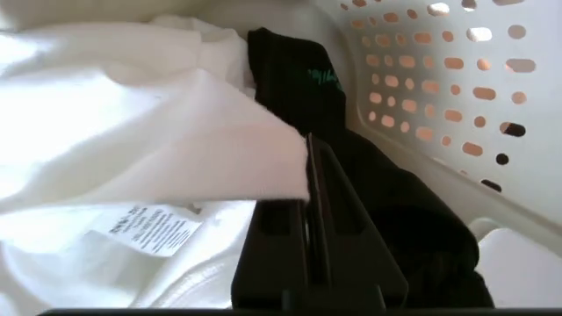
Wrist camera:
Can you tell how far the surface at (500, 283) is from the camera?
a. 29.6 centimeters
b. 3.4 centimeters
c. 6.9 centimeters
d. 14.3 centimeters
a. 29.6 centimeters
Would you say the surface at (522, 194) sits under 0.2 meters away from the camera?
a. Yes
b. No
b. No
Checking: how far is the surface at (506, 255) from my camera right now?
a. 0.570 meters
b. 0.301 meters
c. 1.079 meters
b. 0.301 meters
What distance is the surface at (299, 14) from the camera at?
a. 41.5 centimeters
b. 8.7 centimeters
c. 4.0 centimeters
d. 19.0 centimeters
a. 41.5 centimeters
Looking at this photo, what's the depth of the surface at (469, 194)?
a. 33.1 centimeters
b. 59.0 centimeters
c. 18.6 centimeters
a. 33.1 centimeters
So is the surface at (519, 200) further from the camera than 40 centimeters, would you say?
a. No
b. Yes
a. No
